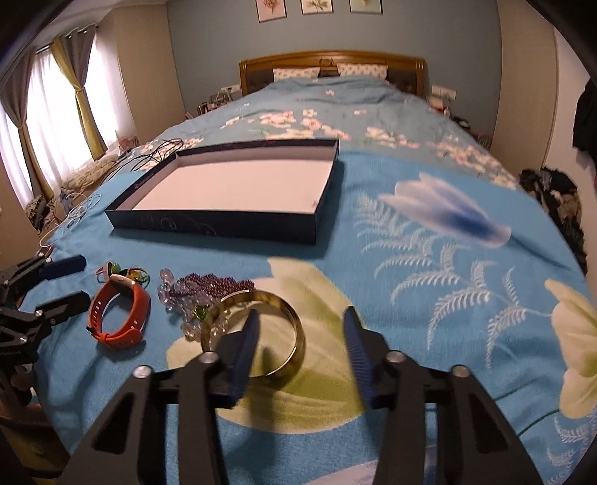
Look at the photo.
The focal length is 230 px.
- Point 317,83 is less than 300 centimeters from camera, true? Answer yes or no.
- yes
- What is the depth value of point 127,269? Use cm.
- About 18.7 centimeters.
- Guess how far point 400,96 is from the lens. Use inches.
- I'd say 50.9 inches.
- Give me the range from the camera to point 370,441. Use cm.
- It's roughly 8.5 centimeters from the lens.
